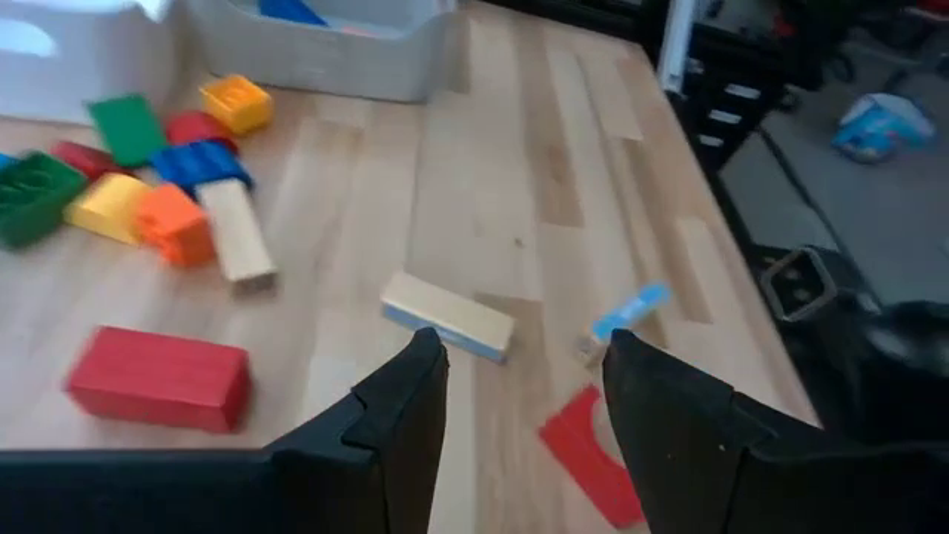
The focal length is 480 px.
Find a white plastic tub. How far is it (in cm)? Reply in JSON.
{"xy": [371, 58], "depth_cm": 37.0}
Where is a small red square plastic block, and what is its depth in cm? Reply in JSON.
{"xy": [156, 378], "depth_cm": 19.8}
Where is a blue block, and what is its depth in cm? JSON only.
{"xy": [196, 163], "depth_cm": 28.7}
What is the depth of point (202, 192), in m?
0.281
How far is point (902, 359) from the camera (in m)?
0.312
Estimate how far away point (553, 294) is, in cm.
32.1
